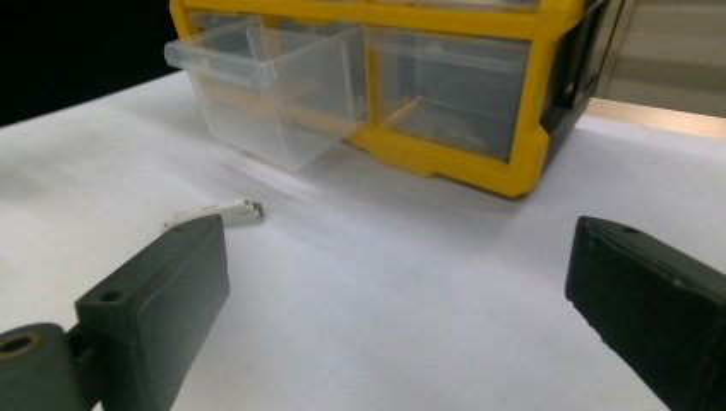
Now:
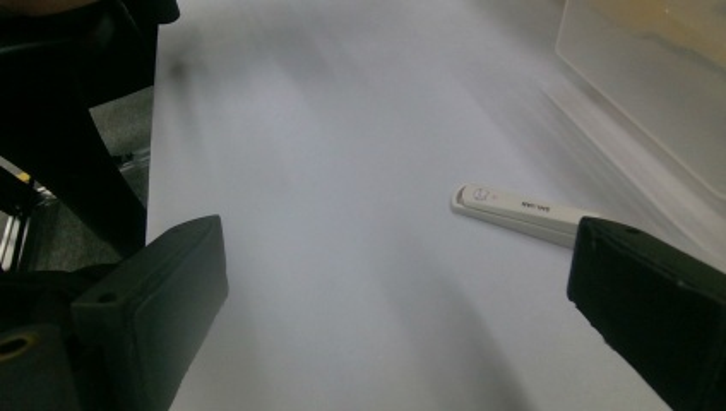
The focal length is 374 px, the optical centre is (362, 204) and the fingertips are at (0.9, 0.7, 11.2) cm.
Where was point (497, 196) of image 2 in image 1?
[186, 212]
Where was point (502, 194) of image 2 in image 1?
[189, 210]
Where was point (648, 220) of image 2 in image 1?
[278, 198]
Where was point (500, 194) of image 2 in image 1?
[188, 210]
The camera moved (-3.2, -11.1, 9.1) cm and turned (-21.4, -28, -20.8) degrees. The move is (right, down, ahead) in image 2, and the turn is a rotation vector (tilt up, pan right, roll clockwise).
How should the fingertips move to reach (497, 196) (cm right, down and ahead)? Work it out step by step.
In image 1: (186, 212)
Lens distortion: small
Without the rotation = (186, 212) rotated by (21.4, 28, 20.8) degrees = (407, 42)
Disparity in y = 42 − 196 = -154 px
Pixels from centre = 42 − 204 = -162 px
Depth = (focal length × move down − pixels from centre × move ahead) / disparity = (374 × (-11.1) − (-162) × 9.1) / (-154) = (-4151.4 − (-1474.2)) / (-154) = -2677.2 / (-154) = 17.4 cm
Right of the camera = (x − centre x) × depth / focal length = (497 − 362) × 17.4 / 374 = 6.3 cm
Down from the camera = (y − centre y) × depth / focal length = (196 − 204) × 17.4 / 374 = -0.4 cm
Offset = (right, down, depth) − fingertips = (6.3, -0.4, 17.4) − (0.9, 0.7, 11.2) = (5.4, -1.1, 6.2) cm
Would the fingertips close on that exact spot? no
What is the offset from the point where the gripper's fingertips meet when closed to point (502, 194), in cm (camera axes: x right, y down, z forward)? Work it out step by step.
In image 1: (189, 210)
Lens distortion: small
Without the rotation = (189, 210) rotated by (21.4, 28, 20.8) degrees = (410, 41)
Disparity in y = 41 − 194 = -153 px
Pixels from centre = 41 − 204 = -163 px
Depth = (focal length × move down − pixels from centre × move ahead) / disparity = (374 × (-11.1) − (-163) × 9.1) / (-153) = (-4151.4 − (-1483.3)) / (-153) = -2668.1 / (-153) = 17.4 cm
Right of the camera = (x − centre x) × depth / focal length = (502 − 362) × 17.4 / 374 = 6.5 cm
Down from the camera = (y − centre y) × depth / focal length = (194 − 204) × 17.4 / 374 = -0.5 cm
Offset = (right, down, depth) − fingertips = (6.5, -0.5, 17.4) − (0.9, 0.7, 11.2) = (5.6, -1.2, 6.2) cm
Would the fingertips close on that exact spot? no
